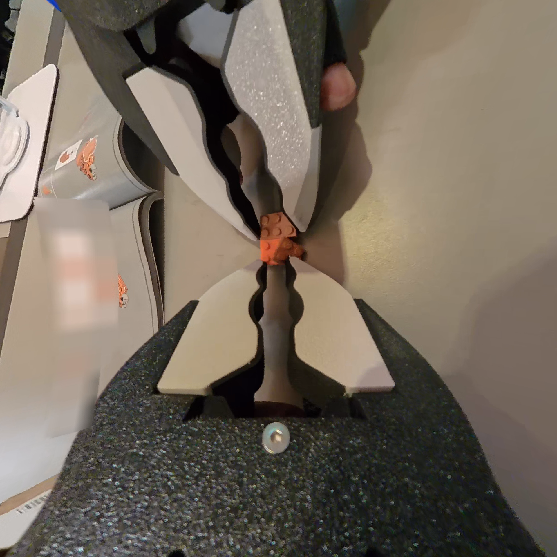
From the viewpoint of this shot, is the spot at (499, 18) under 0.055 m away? No.
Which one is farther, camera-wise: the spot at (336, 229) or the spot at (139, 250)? The spot at (139, 250).
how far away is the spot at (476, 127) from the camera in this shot 0.118 m.
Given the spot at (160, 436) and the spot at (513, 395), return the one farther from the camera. The spot at (513, 395).
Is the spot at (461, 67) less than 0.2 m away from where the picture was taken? Yes.
